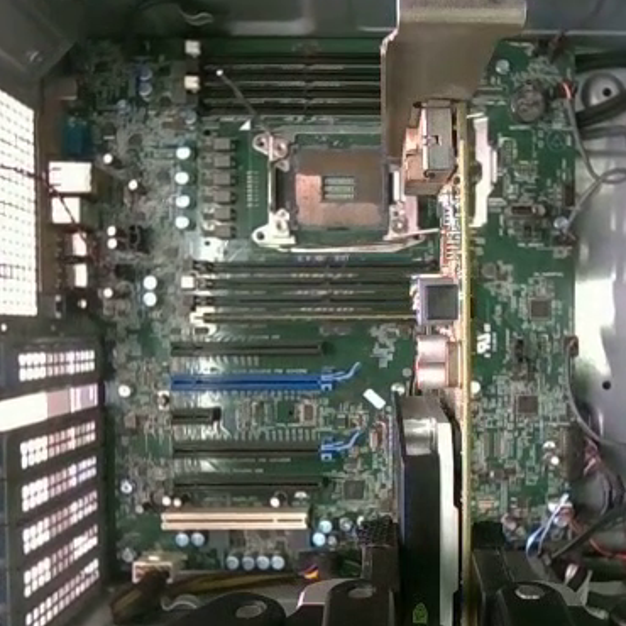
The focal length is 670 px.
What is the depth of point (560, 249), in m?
0.406
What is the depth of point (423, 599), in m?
0.136
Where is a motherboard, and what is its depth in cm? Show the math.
Pixel: (281, 293)
Edge pixels: (101, 310), (572, 294)
Span in the image = sqrt((572 - 101)^2 + (310 - 294)^2) = 471 px
Physical span: about 28.5 cm
Depth = focal length * physical span / span in the image = 670 * 28.5 / 471 = 40.5 cm
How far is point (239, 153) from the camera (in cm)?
39.9
